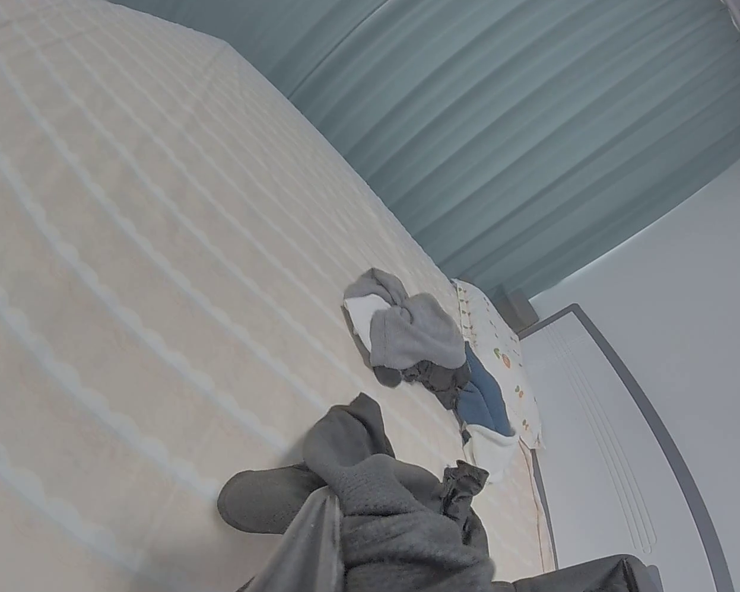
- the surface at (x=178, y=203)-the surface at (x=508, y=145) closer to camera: surface at (x=178, y=203)
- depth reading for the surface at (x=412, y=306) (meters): 0.52
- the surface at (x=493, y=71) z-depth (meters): 1.26
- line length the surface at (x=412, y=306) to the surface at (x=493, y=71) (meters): 1.41
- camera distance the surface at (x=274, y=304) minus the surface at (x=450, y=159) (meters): -1.09
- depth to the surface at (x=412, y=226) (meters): 1.66
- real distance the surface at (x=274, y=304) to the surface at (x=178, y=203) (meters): 0.18
